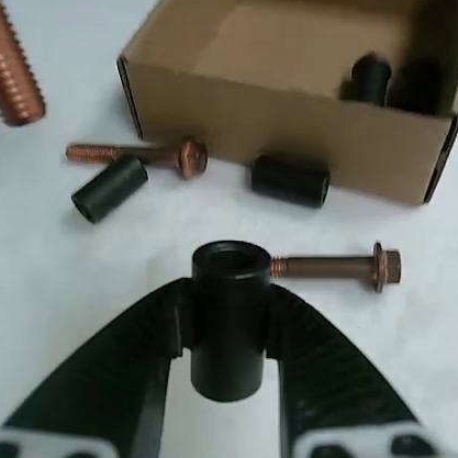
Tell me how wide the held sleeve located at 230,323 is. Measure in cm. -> About 1.9 centimetres
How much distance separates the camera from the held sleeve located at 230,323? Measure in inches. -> About 4.9 inches
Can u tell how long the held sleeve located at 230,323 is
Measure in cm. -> About 4.4 centimetres
